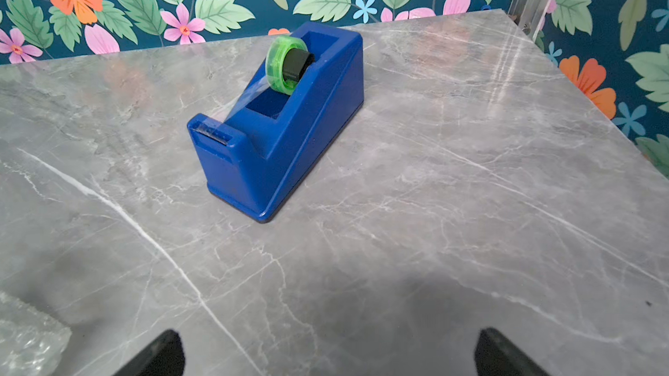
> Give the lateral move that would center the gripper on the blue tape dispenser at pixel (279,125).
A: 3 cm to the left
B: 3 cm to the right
A: 3 cm to the left
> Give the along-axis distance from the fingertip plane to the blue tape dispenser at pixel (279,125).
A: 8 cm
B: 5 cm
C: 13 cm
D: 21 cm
C: 13 cm
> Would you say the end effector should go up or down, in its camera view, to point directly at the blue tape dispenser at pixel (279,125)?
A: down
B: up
B: up
